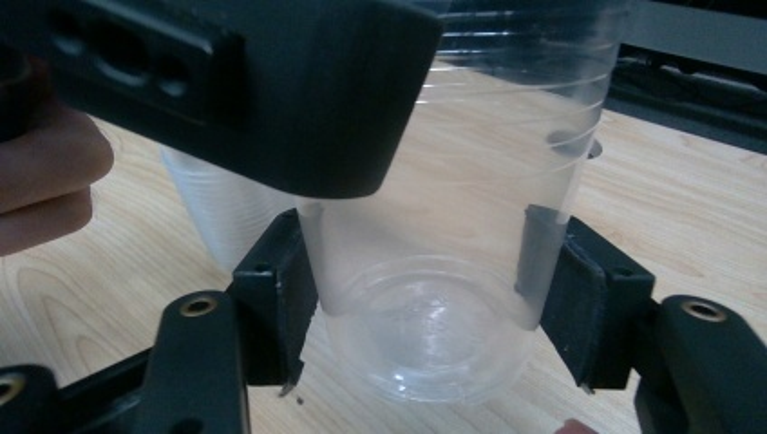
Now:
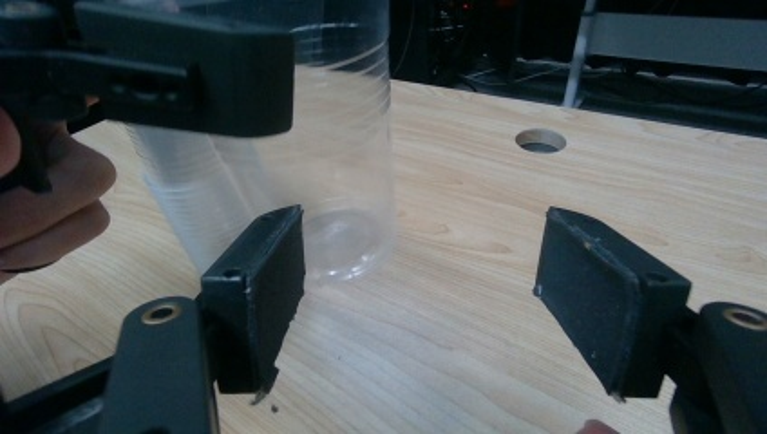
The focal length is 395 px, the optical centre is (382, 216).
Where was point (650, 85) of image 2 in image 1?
[673, 82]
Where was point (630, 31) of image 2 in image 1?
[664, 23]
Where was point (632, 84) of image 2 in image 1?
[655, 78]
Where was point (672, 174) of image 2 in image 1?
[711, 198]
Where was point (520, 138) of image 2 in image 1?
[553, 138]
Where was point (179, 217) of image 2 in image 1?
[197, 201]
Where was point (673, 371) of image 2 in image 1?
on the gripper
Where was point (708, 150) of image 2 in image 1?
[751, 175]
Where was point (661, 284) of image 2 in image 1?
on the gripper
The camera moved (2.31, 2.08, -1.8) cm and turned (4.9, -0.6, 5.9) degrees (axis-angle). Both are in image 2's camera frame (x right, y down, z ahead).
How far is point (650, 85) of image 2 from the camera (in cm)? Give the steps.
Match in image 1: (673, 82)
Lens distortion: small
Without the rotation = (673, 82) rotated by (-4.9, 0.6, -5.9) degrees = (658, 89)
Parallax in x = 658 - 650 = 8 px, too small to triangulate
Depth by eye ≈ 175.8 cm
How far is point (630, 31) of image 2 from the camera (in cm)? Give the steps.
Match in image 1: (664, 23)
Lens distortion: small
Without the rotation = (664, 23) rotated by (-4.9, 0.6, -5.9) degrees = (640, 35)
Parallax in x = 640 - 630 = 10 px
Pixels from centre = 640 - 382 = 258 px
Depth = (focal length × move right - pixels from centre × move ahead) / parallax = (395 × 2.31 - 258 × (-1.8)) / 10 = (912.45 - (-464.4)) / 10 = 1376.85 / 10 = 137.7 cm
